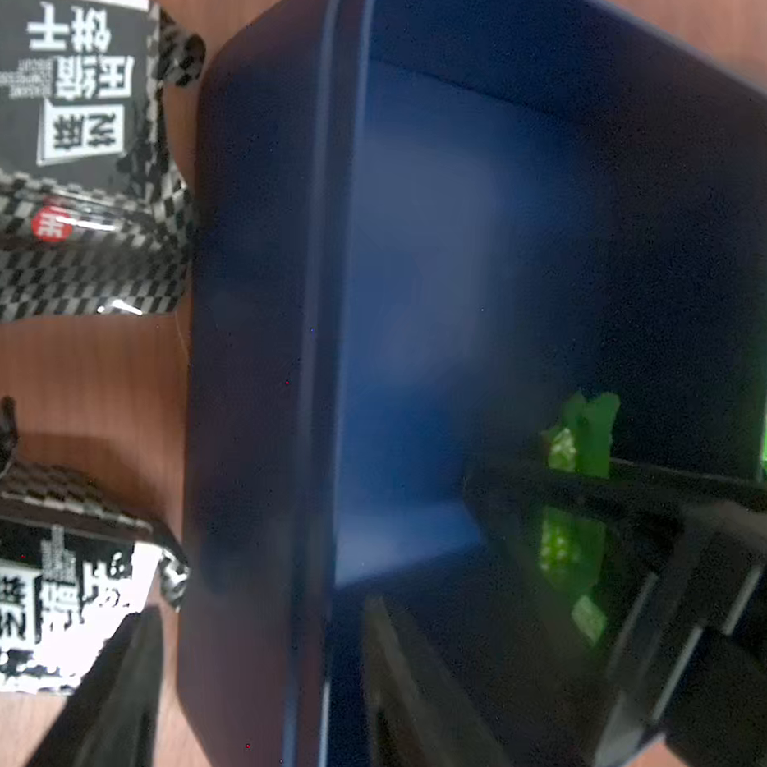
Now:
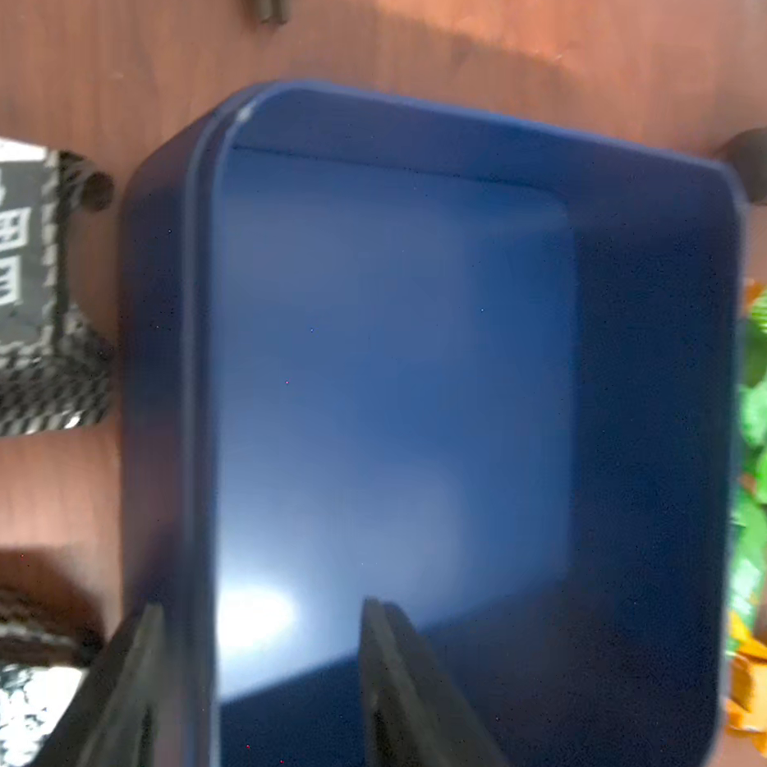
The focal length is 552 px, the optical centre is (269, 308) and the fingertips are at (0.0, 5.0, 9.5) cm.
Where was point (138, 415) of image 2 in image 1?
[225, 297]
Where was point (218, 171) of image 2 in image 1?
[368, 5]
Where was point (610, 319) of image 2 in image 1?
[645, 262]
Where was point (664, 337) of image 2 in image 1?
[701, 277]
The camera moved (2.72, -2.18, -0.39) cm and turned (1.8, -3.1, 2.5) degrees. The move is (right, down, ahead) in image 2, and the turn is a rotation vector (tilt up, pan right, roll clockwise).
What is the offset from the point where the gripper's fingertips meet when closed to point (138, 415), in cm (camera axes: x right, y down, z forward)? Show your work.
Match in image 1: (225, 297)
Lens distortion: small
With the camera's turn undone = (225, 297) rotated by (-1.8, 3.1, -2.5) degrees = (255, 316)
Parallax in x = 255 - 138 = 117 px
Pixels from centre = 255 - 269 = -14 px
Depth = (focal length * move right - pixels from centre * move ahead) / parallax = (552 * 2.72 - (-14) * (-0.39)) / 117 = (1501.44 - 5.46) / 117 = 1495.98 / 117 = 12.8 cm
Right of the camera: about -3.0 cm
Down from the camera: about 2.3 cm
From the fingertips = (right, down, depth) - fingertips = (-3.0, 2.3, 12.8) - (0.0, 5.0, 9.5) = (-3.0, -2.7, 3.3) cm
Is that point where the fingertips would close? no
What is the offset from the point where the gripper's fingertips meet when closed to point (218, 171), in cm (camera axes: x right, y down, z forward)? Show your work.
Match in image 1: (368, 5)
Lens distortion: small
With the camera's turn undone = (368, 5) rotated by (-1.8, 3.1, -2.5) degrees = (384, 20)
Parallax in x = 384 - 218 = 166 px
Pixels from centre = 384 - 269 = 115 px
Depth = (focal length * move right - pixels from centre * move ahead) / parallax = (552 * 2.72 - 115 * (-0.39)) / 166 = (1501.44 - (-44.85)) / 166 = 1546.29 / 166 = 9.3 cm
Right of the camera = (x - centre x) * depth / focal length = (218 - 269) * 9.3 / 552 = -0.9 cm
Down from the camera = (y - centre y) * depth / focal length = (171 - 308) * 9.3 / 552 = -2.3 cm
From the fingertips = (right, down, depth) - fingertips = (-0.9, -2.3, 9.3) - (0.0, 5.0, 9.5) = (-0.9, -7.3, -0.2) cm
Is that point where the fingertips would close? no
